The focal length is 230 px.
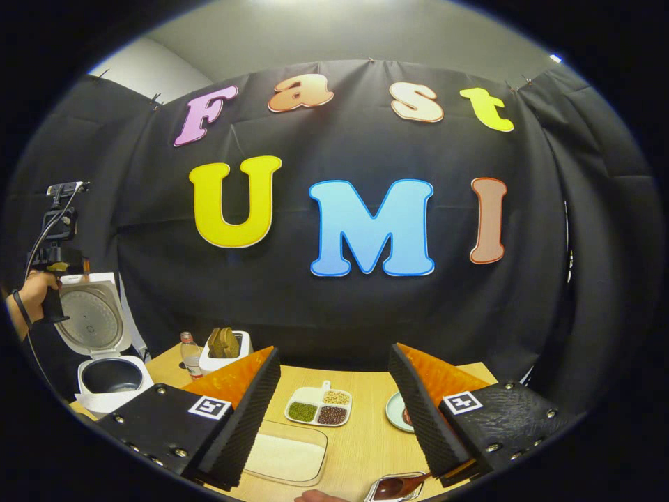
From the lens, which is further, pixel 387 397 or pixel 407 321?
pixel 407 321

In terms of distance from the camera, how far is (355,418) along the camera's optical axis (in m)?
0.395

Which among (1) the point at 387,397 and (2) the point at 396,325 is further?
(2) the point at 396,325

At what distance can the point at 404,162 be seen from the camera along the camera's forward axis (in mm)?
600

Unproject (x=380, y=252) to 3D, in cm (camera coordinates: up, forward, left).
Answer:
(-0.5, 61.9, -12.9)

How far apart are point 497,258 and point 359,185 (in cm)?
51.8

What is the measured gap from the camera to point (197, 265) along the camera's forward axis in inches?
25.66

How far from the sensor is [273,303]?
648 mm

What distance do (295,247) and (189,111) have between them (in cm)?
81.2

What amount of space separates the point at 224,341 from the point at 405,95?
1037mm

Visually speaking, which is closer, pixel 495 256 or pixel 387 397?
pixel 387 397

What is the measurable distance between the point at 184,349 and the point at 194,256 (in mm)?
363

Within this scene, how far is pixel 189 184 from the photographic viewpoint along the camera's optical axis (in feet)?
2.091

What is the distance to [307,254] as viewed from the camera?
633 millimetres

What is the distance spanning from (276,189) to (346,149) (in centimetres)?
25.3

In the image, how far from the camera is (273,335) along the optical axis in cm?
65.7

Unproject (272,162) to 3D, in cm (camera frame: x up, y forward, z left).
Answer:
(30.6, 61.5, 18.9)

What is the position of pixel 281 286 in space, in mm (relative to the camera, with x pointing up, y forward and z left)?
(-119, 643, 158)

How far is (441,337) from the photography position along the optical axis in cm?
62.3

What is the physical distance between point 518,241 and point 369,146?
0.612 metres

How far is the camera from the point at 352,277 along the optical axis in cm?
62.9
